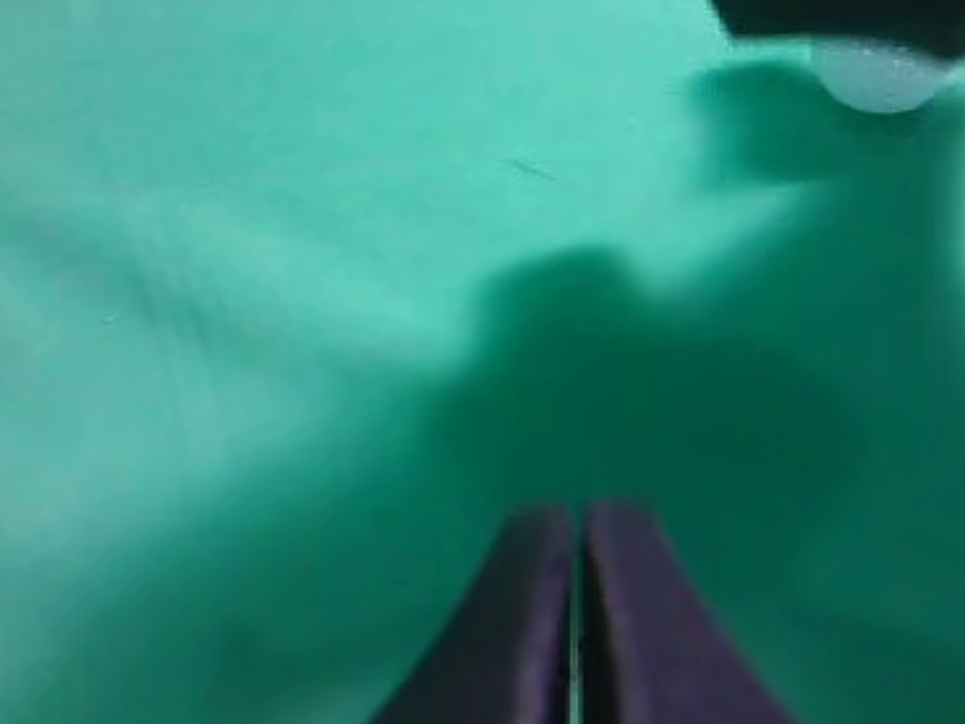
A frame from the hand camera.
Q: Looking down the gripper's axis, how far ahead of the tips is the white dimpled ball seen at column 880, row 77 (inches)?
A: Still 9.2 in.
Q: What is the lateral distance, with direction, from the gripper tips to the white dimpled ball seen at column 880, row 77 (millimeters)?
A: Best guess: 80 mm to the right.
